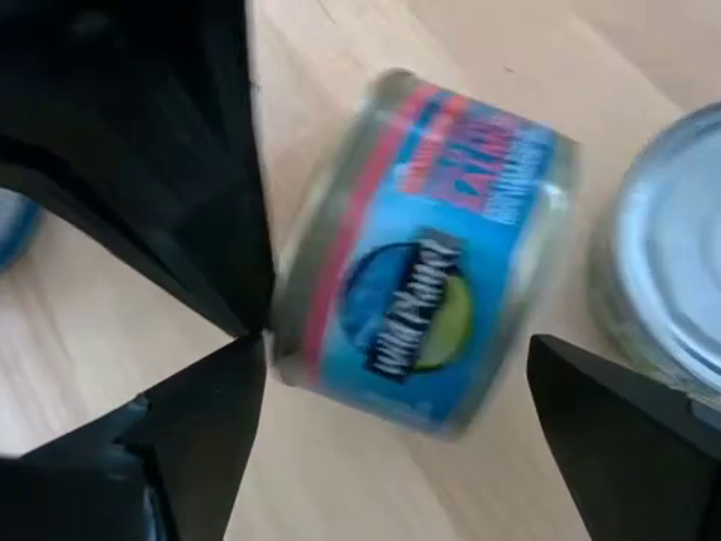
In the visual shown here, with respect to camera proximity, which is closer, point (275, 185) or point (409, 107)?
point (409, 107)

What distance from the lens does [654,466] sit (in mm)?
72

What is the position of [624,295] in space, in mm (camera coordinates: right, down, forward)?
(69, 6, 128)

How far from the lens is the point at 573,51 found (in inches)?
7.06

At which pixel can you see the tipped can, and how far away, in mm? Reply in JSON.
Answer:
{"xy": [421, 247], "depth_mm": 90}

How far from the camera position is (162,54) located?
0.080 m

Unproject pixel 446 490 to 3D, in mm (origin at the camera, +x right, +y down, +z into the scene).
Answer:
(27, 68, 152)

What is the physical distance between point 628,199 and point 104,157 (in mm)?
126

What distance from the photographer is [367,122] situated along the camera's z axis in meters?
0.097

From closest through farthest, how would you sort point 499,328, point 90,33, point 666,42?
point 90,33, point 499,328, point 666,42

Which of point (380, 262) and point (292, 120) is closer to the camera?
point (380, 262)

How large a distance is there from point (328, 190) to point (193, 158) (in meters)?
0.025

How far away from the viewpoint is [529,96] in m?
0.178

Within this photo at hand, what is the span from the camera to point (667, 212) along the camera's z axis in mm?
129

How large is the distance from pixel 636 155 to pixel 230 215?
0.142m

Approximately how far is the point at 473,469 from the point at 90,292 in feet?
0.524

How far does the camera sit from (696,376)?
0.390 ft

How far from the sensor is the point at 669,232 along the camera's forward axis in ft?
0.420
